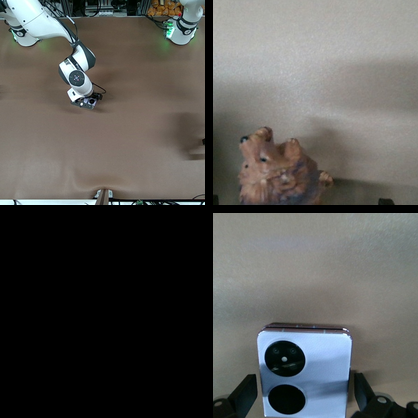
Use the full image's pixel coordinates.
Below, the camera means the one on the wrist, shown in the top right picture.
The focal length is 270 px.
### Any idea how far the orange-brown lion statue seen at (x=280, y=196) is from point (x=359, y=68)?
a: 6 cm b: 14 cm c: 9 cm d: 20 cm
c: 9 cm

### Any idea how far point (x=223, y=153) is from point (x=349, y=61)?
a: 20 cm b: 11 cm
b: 11 cm

### Any idea how far point (x=232, y=105) is from point (x=233, y=46)?
a: 4 cm b: 7 cm
a: 4 cm

### Any idea how far point (x=353, y=115) is from point (x=397, y=106)?
a: 4 cm b: 3 cm
b: 3 cm

